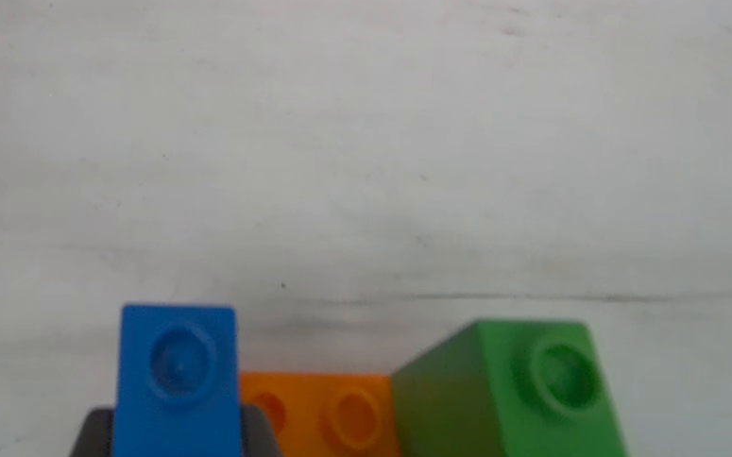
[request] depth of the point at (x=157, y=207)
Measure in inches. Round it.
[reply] approximately 5 in
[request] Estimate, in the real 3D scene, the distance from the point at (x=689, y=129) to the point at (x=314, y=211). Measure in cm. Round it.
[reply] approximately 10 cm
